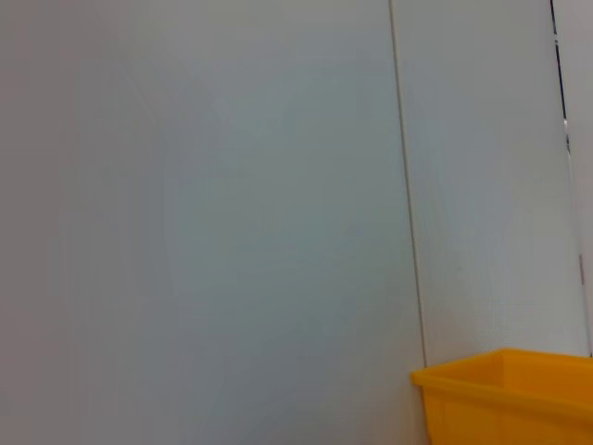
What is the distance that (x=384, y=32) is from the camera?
56.5cm

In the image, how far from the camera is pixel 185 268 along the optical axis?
1.287 ft

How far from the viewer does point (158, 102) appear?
0.389 meters

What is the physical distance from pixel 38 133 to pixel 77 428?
17.6 centimetres

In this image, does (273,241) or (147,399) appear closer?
(147,399)

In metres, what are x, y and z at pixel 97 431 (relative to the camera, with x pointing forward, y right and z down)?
(0.346, -0.117, 0.126)

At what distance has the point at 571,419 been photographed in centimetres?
41.5

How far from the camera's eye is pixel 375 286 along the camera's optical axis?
52.3cm

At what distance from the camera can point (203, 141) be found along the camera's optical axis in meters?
0.410

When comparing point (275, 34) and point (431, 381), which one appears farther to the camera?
point (431, 381)

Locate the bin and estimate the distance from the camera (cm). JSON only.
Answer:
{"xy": [510, 394], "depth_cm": 45.5}

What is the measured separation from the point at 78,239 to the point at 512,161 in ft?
1.861

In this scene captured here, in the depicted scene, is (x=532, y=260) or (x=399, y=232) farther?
(x=532, y=260)

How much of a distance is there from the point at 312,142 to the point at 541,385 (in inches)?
13.38

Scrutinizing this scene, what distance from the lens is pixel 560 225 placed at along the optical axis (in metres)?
0.802

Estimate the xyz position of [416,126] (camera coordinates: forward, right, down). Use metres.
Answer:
(0.589, 0.132, -0.102)

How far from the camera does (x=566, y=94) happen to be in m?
0.842

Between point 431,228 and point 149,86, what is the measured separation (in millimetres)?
333
